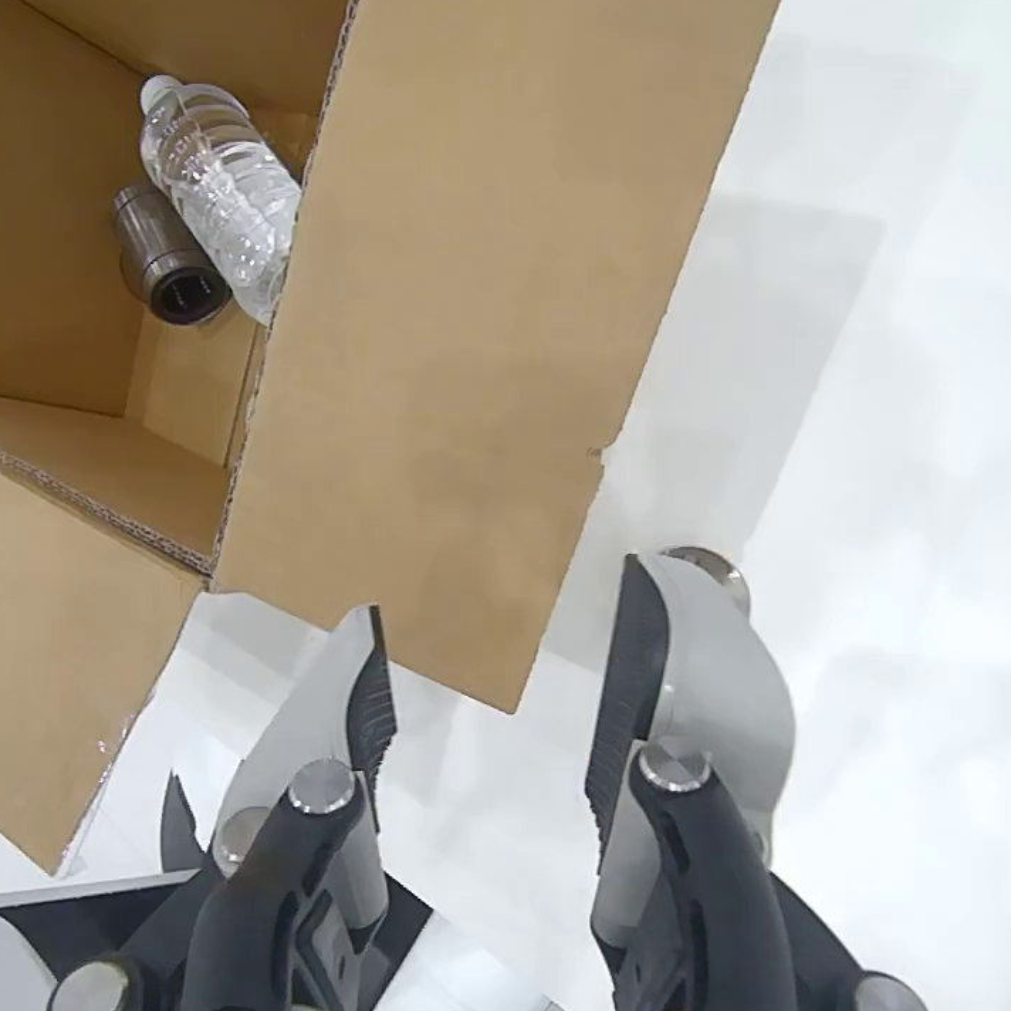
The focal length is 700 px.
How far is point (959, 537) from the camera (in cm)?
27.9
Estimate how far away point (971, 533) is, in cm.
27.6
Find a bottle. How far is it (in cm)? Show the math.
Location: (205, 152)
Edges: (184, 219), (275, 155)
Apparent size = sqrt((275 - 184)**2 + (219 - 155)**2) = 111 px
True size ~ 6.4 cm
Depth = focal length * true size / apparent size = 700 * 6.4 / 111 = 40.4 cm
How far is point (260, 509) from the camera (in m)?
0.238
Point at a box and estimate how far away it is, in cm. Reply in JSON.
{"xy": [501, 85], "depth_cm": 19.3}
